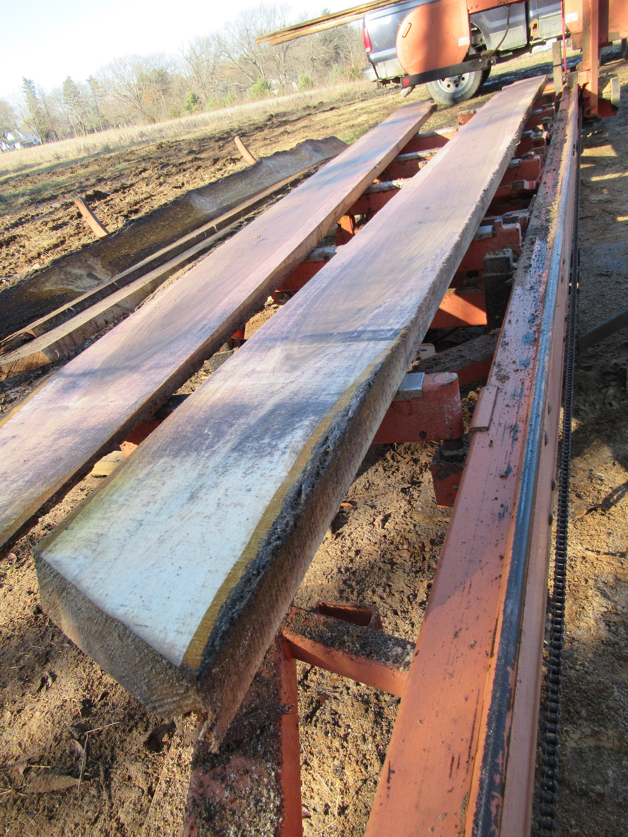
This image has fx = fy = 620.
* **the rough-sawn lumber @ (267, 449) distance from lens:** 1.55 metres.
